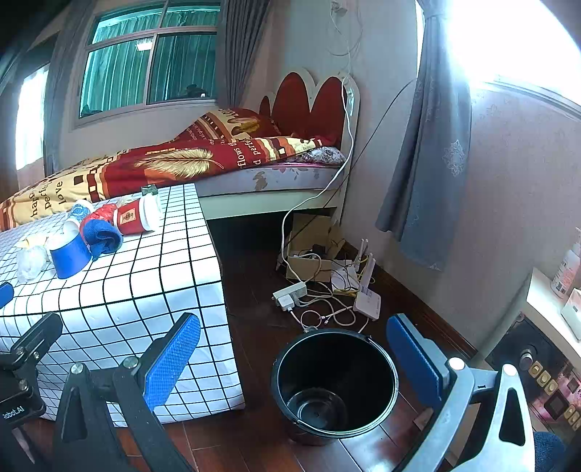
**Question:** Which is nearest the camera out of the point at <288, 250> and the point at <229, 385>?
**Answer:** The point at <229, 385>

**Question:** Is the point at <153, 241> nearer to the point the photo was taken from than the point at <267, 139>? (yes/no)
**Answer:** Yes

**Question:** what is distance of the point at <176, 257> to the camera
**Answer:** 290 mm

